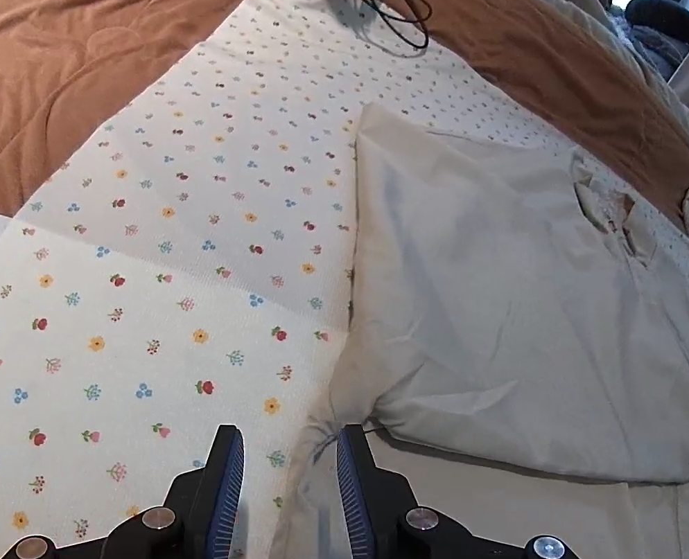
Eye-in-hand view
Determine whether the spot at pixel (211, 149) is positioned farther from the camera than the spot at pixel (421, 39). Return a boolean.
False
Estimate how far from the lens the spot at pixel (289, 321) is. Answer in centimetres. Reply in plain English.
21.2 centimetres from the camera.
Camera distance of the spot at pixel (335, 283) (centimetres)? Reply in plain English.
24.3 centimetres, roughly.
What's the spatial distance between the spot at pixel (421, 39) and the spot at pixel (16, 449) (centimetres)? Reply in plain English.
Somewhere around 61.3 centimetres.
is the spot at pixel (287, 282) behind the spot at pixel (408, 549) depth-wise
Return a boolean.
True
Measure how far the spot at pixel (289, 321) and the spot at pixel (211, 149) are from each other. Answer in centimetres. Reply in plain English.
I'd say 14.1 centimetres.
Tell me how far into the scene the spot at pixel (16, 449) sits, measured from the camera. Answer in centimetres. Reply in plain English.
Roughly 12.4 centimetres from the viewpoint.
